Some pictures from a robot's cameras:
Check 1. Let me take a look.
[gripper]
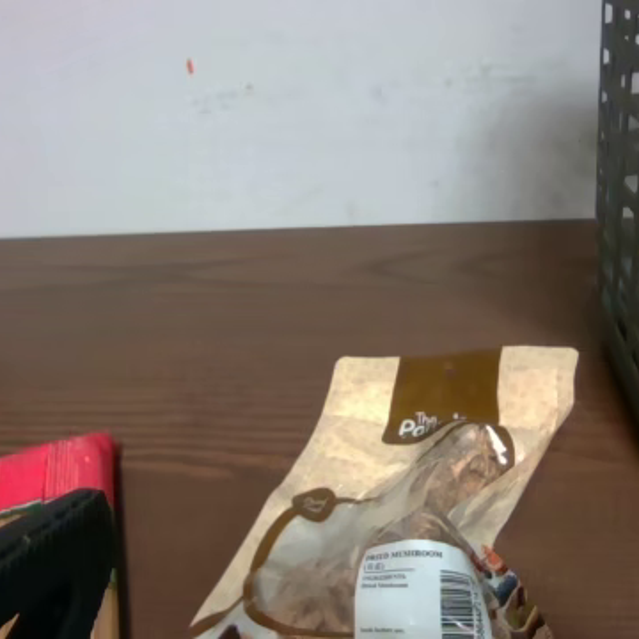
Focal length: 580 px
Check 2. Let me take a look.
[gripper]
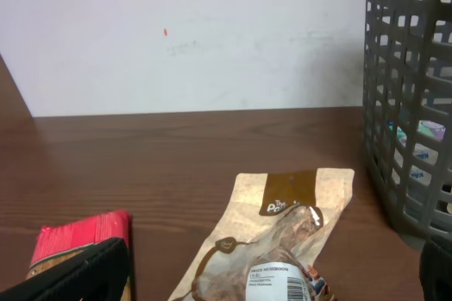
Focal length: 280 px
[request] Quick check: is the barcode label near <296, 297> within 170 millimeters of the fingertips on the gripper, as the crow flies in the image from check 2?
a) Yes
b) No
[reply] a
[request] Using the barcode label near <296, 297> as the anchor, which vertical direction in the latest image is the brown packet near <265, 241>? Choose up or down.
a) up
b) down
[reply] a
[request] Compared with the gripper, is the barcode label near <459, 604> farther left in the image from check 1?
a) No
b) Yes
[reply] a
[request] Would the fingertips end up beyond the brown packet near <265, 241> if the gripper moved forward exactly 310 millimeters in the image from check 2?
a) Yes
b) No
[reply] a
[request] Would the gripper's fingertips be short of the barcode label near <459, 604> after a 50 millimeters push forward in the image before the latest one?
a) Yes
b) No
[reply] a
